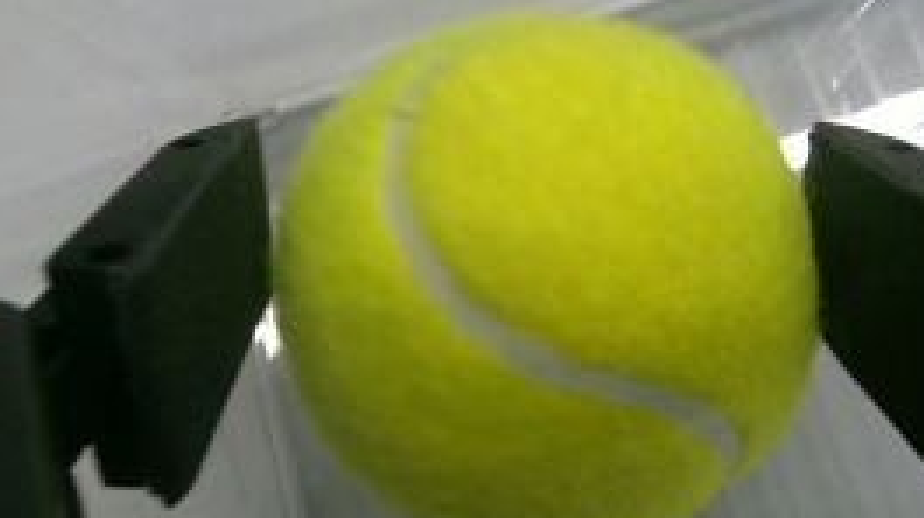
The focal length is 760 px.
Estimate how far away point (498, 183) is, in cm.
8.1
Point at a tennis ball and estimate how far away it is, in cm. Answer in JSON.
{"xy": [547, 281], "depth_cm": 7.8}
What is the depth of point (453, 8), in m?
0.146
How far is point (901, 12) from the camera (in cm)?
14.0
